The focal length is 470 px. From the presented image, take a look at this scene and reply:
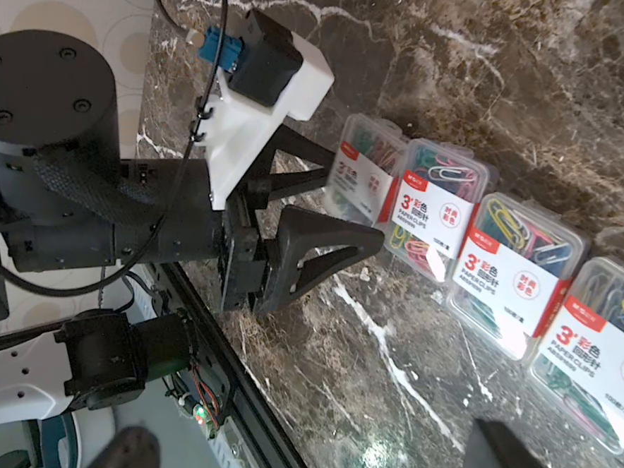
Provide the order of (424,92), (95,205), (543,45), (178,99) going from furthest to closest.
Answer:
1. (178,99)
2. (424,92)
3. (543,45)
4. (95,205)

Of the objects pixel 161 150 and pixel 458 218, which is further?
pixel 161 150

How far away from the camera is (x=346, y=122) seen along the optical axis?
12.67 inches

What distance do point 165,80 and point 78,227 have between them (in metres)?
0.386

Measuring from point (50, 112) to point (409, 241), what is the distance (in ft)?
0.654

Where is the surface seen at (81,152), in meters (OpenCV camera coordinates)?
(-0.091, -0.031, 0.184)

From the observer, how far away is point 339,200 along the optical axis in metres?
0.332

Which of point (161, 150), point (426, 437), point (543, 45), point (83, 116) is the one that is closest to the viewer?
point (83, 116)

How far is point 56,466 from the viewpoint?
0.908 metres

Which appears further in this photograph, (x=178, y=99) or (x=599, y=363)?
(x=178, y=99)

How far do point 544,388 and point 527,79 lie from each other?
0.146 meters

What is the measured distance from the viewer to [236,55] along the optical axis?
0.712 ft

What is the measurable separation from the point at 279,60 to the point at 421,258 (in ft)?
0.456

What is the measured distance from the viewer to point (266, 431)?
484mm

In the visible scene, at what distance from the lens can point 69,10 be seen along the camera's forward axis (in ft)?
1.910

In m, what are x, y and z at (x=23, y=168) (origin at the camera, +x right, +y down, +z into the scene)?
(-0.110, -0.024, 0.178)

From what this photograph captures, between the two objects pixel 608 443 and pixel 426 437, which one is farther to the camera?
pixel 426 437

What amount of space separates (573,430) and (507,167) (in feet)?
0.428

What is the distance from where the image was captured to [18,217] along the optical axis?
0.209m

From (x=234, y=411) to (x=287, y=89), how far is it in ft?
1.303

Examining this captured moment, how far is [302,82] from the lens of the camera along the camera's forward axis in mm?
219

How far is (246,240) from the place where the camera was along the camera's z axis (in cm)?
24.9

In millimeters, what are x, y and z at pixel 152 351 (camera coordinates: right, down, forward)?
(-178, 119, 547)
